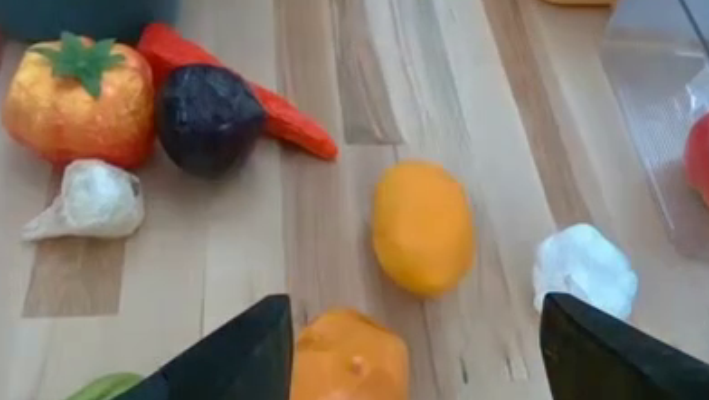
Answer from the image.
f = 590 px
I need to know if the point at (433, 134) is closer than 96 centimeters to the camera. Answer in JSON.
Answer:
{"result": true}
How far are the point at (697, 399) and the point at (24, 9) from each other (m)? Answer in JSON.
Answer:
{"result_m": 0.417}
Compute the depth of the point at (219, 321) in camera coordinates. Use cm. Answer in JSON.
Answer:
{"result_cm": 31.0}
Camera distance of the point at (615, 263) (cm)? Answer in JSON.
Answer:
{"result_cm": 30.8}
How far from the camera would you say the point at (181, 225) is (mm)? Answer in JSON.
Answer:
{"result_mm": 340}
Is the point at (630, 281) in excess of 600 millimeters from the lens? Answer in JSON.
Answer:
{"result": false}
